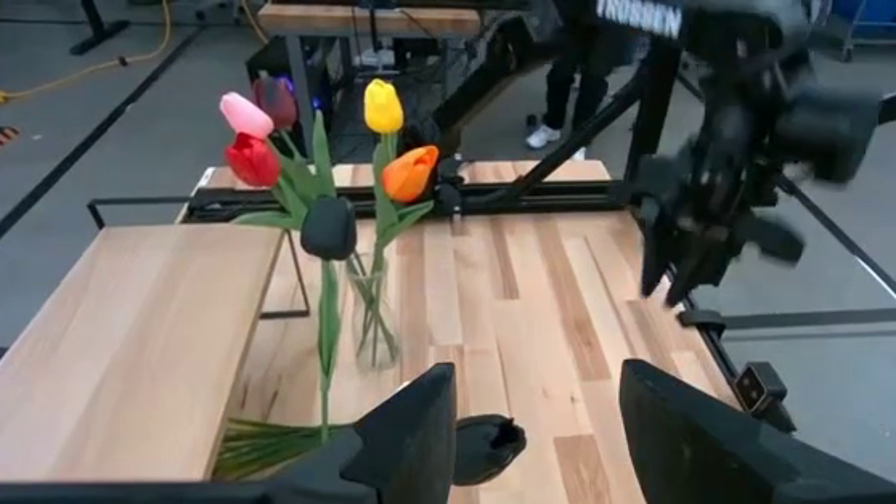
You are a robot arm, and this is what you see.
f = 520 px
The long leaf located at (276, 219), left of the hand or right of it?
Left.
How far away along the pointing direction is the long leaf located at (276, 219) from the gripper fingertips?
38.8 cm.
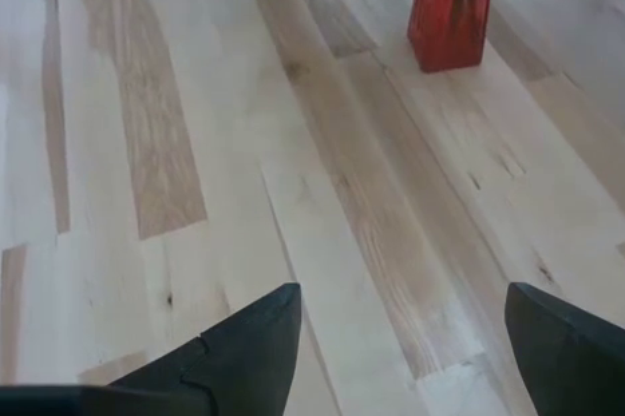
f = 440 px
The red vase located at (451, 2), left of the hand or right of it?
Right.
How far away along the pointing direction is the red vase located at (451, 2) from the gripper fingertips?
26.5 cm.
